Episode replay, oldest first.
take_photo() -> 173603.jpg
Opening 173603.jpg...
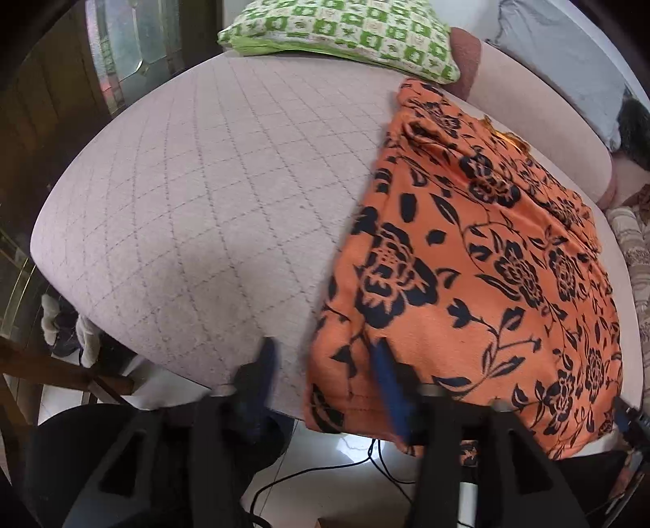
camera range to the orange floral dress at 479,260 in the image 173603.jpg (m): 0.175
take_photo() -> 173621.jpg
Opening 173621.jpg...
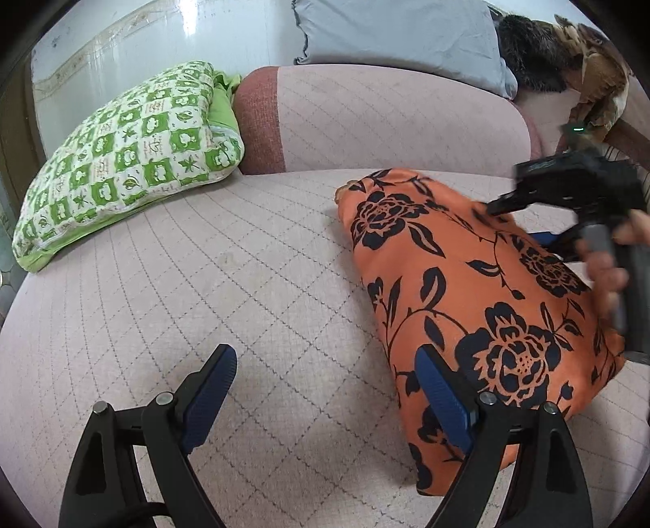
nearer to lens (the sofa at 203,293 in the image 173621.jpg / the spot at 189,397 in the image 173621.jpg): spot at 189,397 in the image 173621.jpg
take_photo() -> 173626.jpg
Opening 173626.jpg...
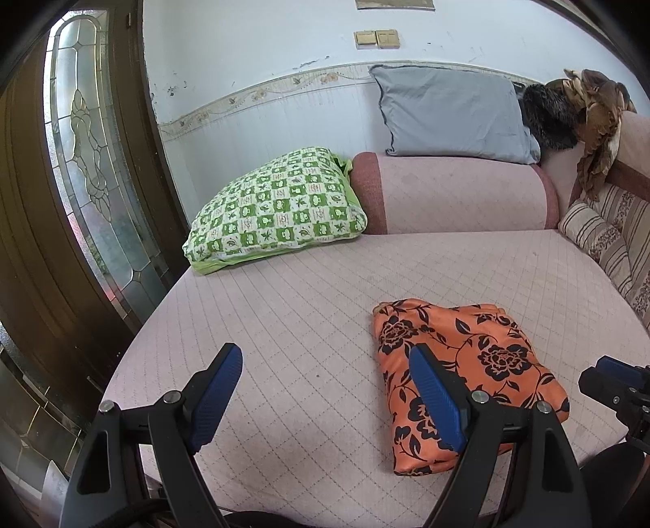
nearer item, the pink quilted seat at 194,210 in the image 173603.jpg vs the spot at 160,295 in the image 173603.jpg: spot at 160,295 in the image 173603.jpg
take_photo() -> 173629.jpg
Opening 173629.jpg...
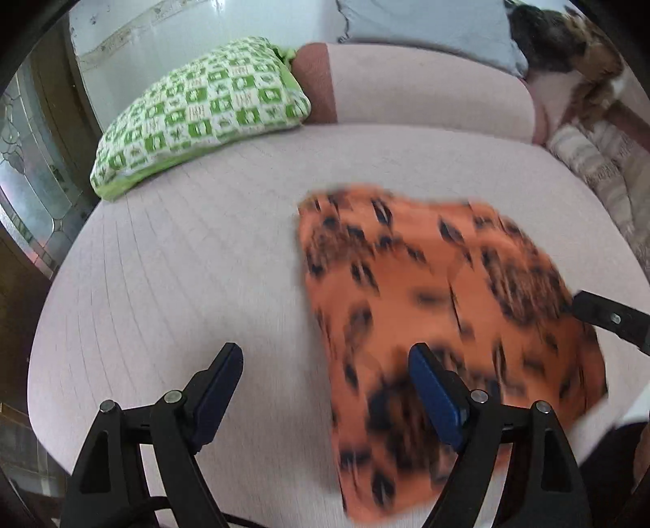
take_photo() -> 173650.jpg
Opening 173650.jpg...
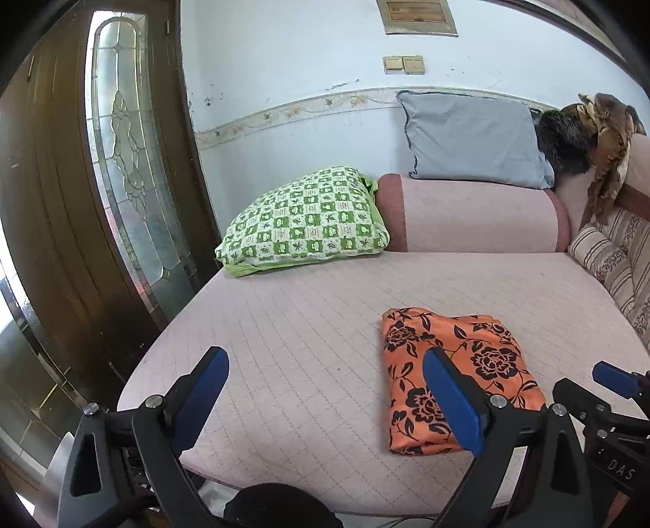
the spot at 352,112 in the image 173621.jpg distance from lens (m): 0.374
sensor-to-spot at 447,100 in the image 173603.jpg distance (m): 0.285
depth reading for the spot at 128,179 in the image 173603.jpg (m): 0.184
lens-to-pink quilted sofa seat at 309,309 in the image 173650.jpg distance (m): 0.578
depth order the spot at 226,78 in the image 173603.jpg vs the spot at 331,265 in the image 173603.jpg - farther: spot at 226,78 in the image 173603.jpg
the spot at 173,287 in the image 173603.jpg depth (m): 0.152
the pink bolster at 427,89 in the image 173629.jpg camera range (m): 0.434
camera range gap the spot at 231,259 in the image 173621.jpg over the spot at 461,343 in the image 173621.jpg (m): 0.133
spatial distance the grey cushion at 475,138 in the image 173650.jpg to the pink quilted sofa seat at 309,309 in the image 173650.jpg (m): 0.845
